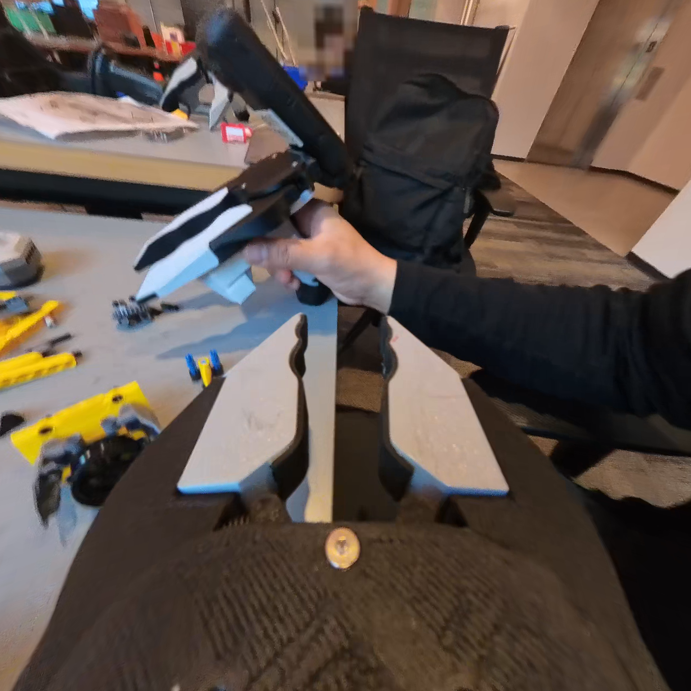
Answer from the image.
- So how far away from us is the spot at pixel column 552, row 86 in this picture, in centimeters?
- Approx. 419.3 centimeters
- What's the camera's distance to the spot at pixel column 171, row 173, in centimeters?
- Approx. 36.8 centimeters
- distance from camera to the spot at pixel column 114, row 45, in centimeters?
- Approx. 253.8 centimeters
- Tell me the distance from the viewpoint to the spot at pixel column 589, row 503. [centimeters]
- Approx. 27.3 centimeters
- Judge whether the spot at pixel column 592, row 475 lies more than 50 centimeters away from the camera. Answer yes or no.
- Yes
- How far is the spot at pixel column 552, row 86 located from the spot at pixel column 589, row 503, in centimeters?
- Approx. 618.4 centimeters
